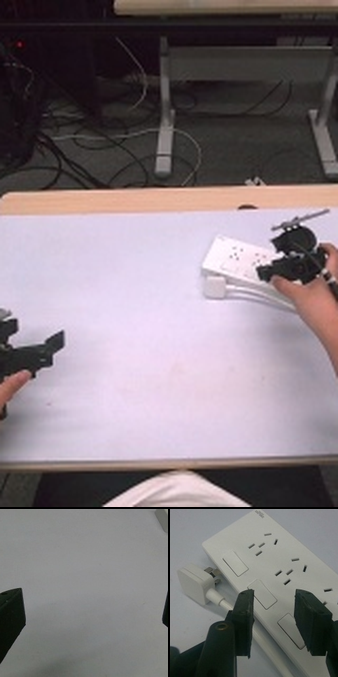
[INFO] point 235,519 depth estimate (inches): 8.6
[INFO] depth gap point 312,536 vs point 289,643 (inches): 2.6
[INFO] the white power strip at 294,575 depth estimate (inches): 5.8
[INFO] depth to point 263,617 (inches): 5.3
[INFO] depth at point 306,641 (inches): 3.2
[INFO] d(point 187,563, point 312,536) (inches): 6.4
